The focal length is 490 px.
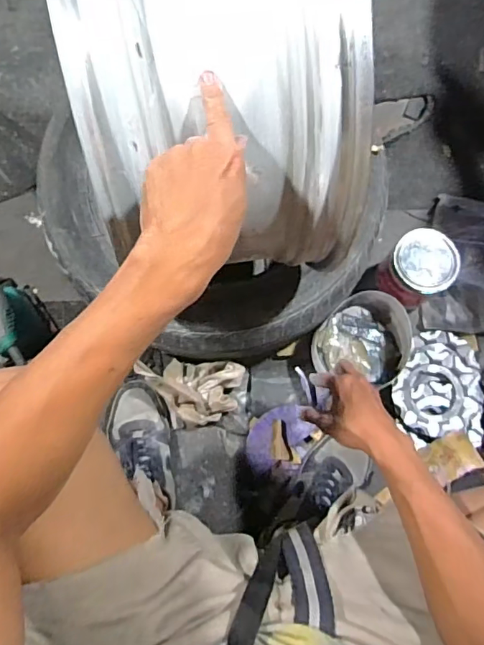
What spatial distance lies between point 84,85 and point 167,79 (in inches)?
2.75

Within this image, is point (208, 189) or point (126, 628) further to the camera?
point (126, 628)

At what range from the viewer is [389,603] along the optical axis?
491mm

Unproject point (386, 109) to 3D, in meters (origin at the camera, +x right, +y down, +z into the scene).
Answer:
(0.284, -0.418, 0.956)

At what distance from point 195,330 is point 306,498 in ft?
0.993

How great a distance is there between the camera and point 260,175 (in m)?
0.458

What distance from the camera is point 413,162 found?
0.930 meters

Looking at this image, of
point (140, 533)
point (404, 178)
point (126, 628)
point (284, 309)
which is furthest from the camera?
point (404, 178)

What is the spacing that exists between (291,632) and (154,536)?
15.8 cm

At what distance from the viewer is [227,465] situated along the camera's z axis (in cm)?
80.4

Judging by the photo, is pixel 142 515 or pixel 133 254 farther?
pixel 142 515

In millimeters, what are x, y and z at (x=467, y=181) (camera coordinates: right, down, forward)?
(441, -276, 950)

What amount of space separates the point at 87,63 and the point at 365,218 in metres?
0.477

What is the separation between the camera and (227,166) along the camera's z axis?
355mm

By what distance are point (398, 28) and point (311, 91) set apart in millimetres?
775

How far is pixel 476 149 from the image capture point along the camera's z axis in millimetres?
945

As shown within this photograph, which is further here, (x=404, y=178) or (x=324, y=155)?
(x=404, y=178)

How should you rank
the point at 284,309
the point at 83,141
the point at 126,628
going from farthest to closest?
the point at 284,309 > the point at 126,628 > the point at 83,141

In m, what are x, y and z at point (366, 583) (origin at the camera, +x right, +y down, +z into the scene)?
(0.131, 0.274, 0.510)

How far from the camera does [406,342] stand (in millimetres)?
801

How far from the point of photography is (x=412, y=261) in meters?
0.761

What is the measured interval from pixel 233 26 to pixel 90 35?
0.372 feet

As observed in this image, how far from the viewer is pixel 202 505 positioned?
796 mm
